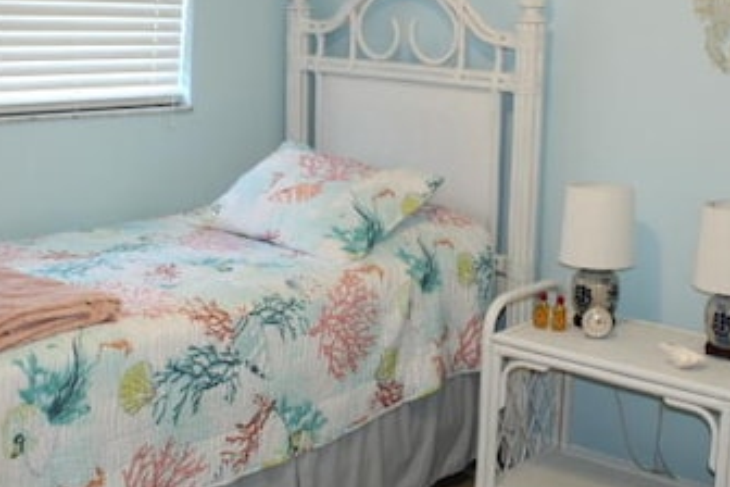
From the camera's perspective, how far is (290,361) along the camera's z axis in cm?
282

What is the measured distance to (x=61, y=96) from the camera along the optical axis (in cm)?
342

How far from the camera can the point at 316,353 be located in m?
2.88

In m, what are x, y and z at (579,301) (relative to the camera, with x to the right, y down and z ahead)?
(0.60, 0.16, 3.10)

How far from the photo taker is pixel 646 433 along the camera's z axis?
11.2ft

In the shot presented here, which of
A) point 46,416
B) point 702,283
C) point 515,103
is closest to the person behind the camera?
point 46,416

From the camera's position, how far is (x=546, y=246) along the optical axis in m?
3.57

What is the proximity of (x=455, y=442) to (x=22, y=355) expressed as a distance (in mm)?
1524

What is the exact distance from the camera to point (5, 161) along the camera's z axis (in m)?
3.27

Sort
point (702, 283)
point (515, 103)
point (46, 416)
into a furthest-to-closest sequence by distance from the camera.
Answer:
1. point (515, 103)
2. point (702, 283)
3. point (46, 416)

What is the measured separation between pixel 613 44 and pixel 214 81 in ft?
4.48

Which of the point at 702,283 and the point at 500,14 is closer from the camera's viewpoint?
the point at 702,283

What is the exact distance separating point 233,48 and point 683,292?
171 centimetres

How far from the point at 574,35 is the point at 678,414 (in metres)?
1.19

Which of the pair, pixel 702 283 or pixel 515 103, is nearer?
pixel 702 283

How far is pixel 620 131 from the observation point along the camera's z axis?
131 inches

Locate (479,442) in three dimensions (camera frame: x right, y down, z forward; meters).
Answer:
(0.32, 0.55, 3.15)

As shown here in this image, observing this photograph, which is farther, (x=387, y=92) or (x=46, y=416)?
(x=387, y=92)

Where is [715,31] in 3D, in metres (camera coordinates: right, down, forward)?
(1.00, -0.60, 3.08)

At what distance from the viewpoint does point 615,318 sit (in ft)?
10.2

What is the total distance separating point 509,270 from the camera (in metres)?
3.50

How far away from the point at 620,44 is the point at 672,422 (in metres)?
1.15

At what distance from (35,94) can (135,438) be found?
51.7 inches
